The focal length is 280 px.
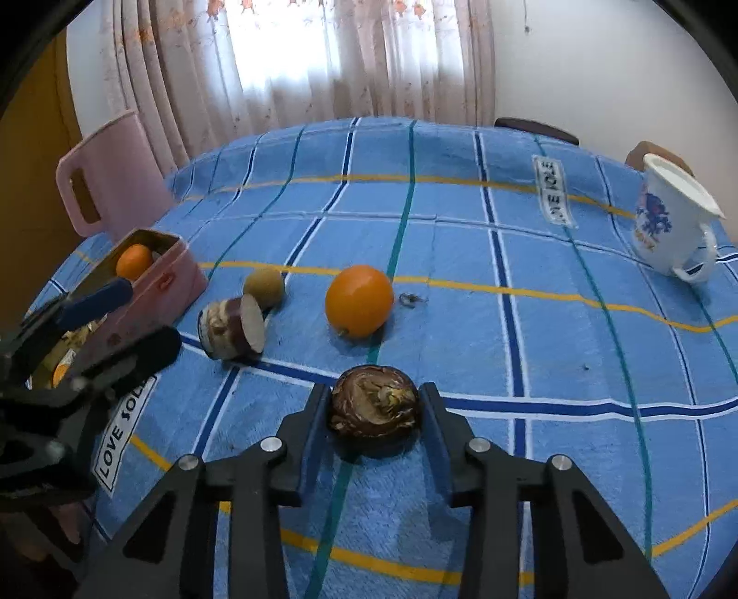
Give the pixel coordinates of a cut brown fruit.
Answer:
[232,327]

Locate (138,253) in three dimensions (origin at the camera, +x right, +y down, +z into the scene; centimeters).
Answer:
(-23.8, -6.5, 21.0)

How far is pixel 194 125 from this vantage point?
0.69m

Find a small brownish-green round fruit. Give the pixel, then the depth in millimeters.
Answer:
(264, 287), 168 millimeters

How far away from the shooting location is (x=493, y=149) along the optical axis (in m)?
0.25

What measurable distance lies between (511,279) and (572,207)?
159 millimetres

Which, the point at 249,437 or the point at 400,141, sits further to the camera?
the point at 400,141

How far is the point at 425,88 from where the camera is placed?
4.121 feet

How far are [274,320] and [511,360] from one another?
0.14 meters

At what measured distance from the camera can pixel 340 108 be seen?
3.500 ft

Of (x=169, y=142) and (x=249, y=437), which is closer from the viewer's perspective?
(x=249, y=437)

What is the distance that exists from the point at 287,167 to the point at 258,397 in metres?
0.31

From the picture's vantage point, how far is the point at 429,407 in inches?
3.87

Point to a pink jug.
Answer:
(111, 184)

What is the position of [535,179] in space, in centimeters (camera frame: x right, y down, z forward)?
(17.2, -14.6, 23.6)

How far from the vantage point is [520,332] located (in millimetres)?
142

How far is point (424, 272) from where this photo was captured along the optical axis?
183mm

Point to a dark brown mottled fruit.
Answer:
[375, 406]

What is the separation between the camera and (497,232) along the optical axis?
8.15 inches

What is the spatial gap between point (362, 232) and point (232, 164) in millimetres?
289

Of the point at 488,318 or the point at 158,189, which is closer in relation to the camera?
the point at 488,318
